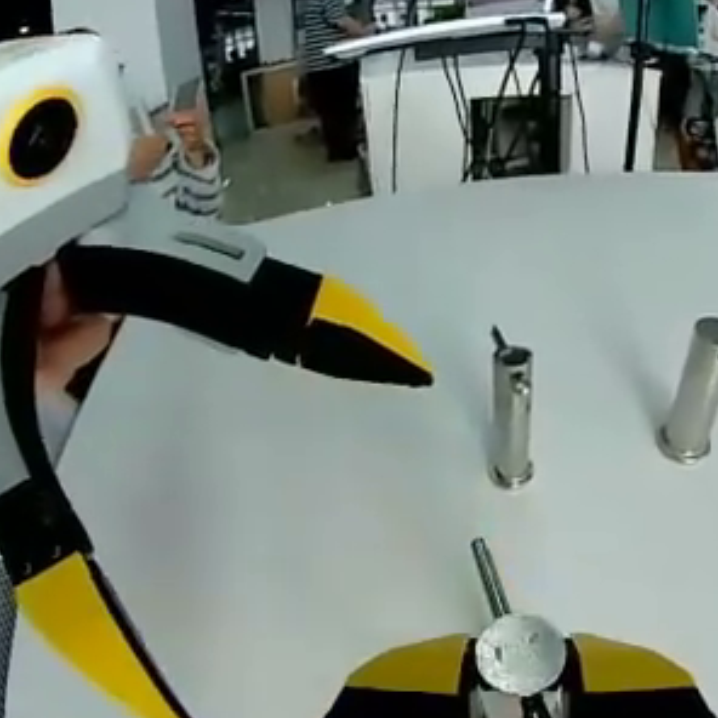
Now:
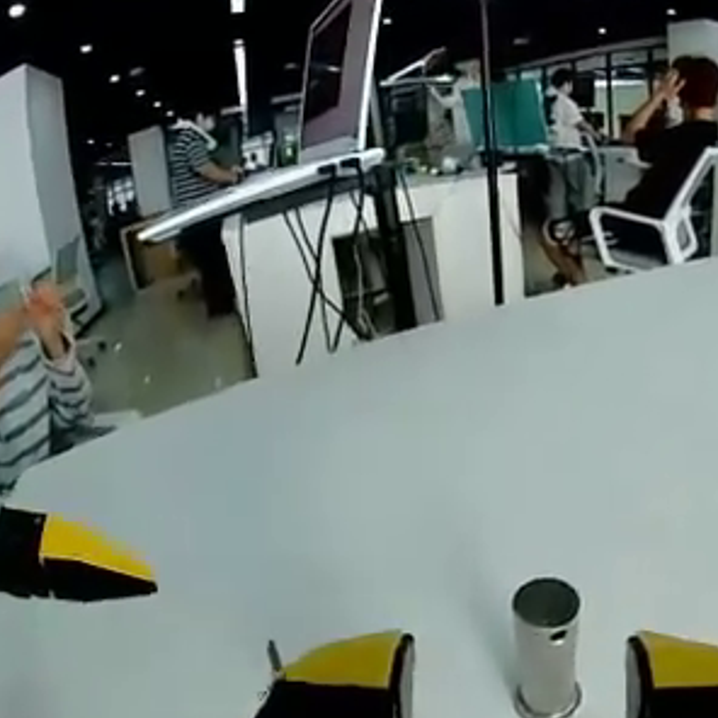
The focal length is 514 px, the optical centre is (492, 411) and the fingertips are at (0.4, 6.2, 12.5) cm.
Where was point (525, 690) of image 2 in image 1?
[669, 428]
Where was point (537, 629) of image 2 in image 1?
[711, 345]
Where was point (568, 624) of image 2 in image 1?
out of view
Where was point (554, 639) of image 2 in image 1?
out of view
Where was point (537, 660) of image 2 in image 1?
[696, 387]
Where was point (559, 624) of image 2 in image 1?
out of view
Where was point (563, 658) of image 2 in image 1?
[715, 395]
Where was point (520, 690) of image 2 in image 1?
[664, 428]
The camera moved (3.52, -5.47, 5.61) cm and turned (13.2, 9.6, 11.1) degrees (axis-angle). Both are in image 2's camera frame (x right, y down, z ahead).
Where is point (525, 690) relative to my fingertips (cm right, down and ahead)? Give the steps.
In image 1: (669, 428)
Lens distortion: too large to triangulate
Depth ≈ 15.7 cm
Right of the camera ≈ 1.1 cm
Down from the camera ≈ 9.5 cm
From the fingertips = (right, down, depth) - fingertips = (1.1, 9.5, 15.7) - (0.4, 6.2, 12.5) = (0.7, 3.3, 3.2) cm
Between the fingers? no
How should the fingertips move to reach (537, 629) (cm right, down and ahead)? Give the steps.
In image 1: (711, 345)
Lens distortion: too large to triangulate
Depth ≈ 13.3 cm
Right of the camera ≈ 1.2 cm
Down from the camera ≈ 6.0 cm
From the fingertips = (right, down, depth) - fingertips = (1.2, 6.0, 13.3) - (0.4, 6.2, 12.5) = (0.8, -0.2, 0.8) cm
Between the fingers? maybe
